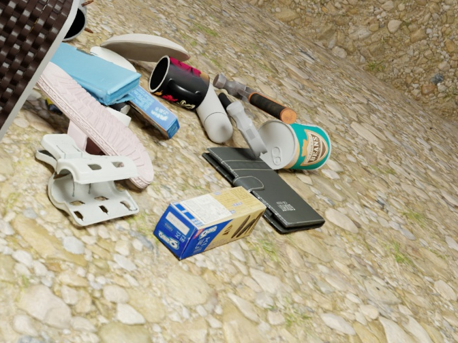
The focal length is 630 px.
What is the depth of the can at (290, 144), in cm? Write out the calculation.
Opposite edges: (265, 144), (331, 145)
Actual span ≈ 13.7 cm
Apparent span = √((331 - 265)² + (145 - 144)²) = 66 px
Distance from the camera = focal length · actual span / apparent span = 630 · 13.7 / 66 = 130.8 cm
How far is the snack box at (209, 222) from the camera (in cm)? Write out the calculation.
Opposite edges: (157, 238), (260, 201)
Actual span ≈ 15.7 cm
Apparent span = √((260 - 157)² + (238 - 201)²) = 109 px
Distance from the camera = focal length · actual span / apparent span = 630 · 15.7 / 109 = 90.7 cm
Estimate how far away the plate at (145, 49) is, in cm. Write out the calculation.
Opposite edges: (100, 45), (188, 53)
Actual span ≈ 18.3 cm
Apparent span = √((188 - 100)² + (53 - 45)²) = 88 px
Distance from the camera = focal length · actual span / apparent span = 630 · 18.3 / 88 = 131.0 cm
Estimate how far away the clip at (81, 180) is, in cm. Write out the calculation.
Opposite edges: (37, 159), (130, 159)
Actual span ≈ 12.2 cm
Apparent span = 130 - 37 = 93 px
Distance from the camera = focal length · actual span / apparent span = 630 · 12.2 / 93 = 82.6 cm
